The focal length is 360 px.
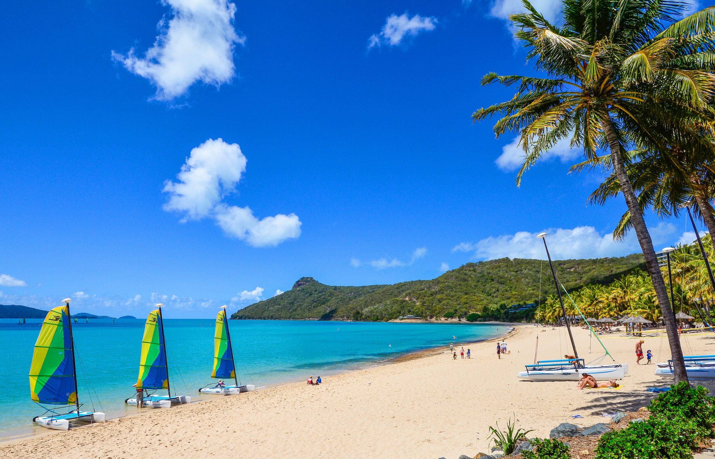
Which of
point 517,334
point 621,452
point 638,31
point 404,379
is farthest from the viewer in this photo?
point 517,334

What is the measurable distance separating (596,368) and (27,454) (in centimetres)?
2315

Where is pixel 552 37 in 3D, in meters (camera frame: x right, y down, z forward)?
(4.48, -4.41, 8.35)

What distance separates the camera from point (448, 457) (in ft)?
29.5

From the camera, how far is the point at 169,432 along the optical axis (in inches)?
550

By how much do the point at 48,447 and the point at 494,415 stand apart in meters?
16.1

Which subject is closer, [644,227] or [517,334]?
[644,227]

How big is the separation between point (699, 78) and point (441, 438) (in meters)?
10.6

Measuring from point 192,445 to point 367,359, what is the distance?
1310 inches

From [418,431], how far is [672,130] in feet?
36.1

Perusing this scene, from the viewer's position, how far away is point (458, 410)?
45.8 ft

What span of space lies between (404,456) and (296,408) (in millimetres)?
8815

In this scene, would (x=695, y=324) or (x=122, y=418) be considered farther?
(x=695, y=324)

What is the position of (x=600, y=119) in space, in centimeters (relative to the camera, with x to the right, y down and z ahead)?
(631, -287, 943)

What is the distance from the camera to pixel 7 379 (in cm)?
3059

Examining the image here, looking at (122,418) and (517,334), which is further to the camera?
(517,334)

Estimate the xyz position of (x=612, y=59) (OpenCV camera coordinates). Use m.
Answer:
(6.05, -4.02, 8.61)

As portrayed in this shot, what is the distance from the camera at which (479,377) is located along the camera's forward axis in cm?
2183

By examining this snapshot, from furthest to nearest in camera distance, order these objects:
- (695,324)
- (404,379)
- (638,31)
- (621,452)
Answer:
(695,324), (404,379), (638,31), (621,452)

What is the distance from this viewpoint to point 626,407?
11.4 metres

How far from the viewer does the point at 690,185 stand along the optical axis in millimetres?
9695

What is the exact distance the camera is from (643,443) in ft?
17.2

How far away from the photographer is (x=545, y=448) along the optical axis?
226 inches
